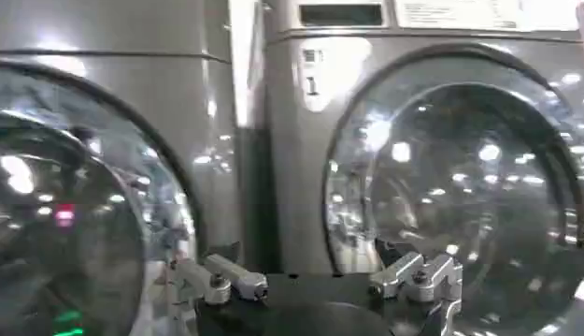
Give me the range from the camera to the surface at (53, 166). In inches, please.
20.2 inches
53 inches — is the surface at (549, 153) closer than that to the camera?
yes
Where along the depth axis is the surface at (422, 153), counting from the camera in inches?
23.8 inches
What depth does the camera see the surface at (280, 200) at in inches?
21.6 inches
